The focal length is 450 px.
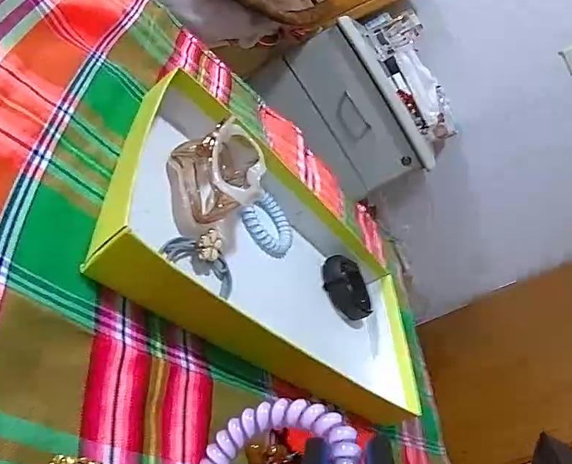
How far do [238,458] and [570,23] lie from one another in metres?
1.557

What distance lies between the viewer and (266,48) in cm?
97.0

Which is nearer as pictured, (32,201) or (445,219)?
(32,201)

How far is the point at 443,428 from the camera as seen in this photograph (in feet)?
3.503

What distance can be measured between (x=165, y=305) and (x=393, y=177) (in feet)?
2.948

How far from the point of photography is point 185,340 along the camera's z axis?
0.699ft

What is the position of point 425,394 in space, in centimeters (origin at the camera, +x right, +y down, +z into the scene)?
(15.6, 18.0, 46.6)

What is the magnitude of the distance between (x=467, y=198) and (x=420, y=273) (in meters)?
0.324

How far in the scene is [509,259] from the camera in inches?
58.46

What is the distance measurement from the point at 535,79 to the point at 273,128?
1227 mm

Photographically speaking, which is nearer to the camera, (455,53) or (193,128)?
(193,128)

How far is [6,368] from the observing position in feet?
0.423

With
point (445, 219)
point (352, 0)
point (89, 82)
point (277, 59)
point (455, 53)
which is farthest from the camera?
point (445, 219)

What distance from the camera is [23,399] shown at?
129 mm

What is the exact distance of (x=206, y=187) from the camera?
0.785 ft

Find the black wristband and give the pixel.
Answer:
(347, 284)

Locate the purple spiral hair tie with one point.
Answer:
(271, 453)

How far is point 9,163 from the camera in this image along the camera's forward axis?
17.0cm

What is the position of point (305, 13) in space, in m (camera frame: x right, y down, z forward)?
(0.025, -0.451, 0.851)

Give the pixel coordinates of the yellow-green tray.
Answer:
(239, 298)
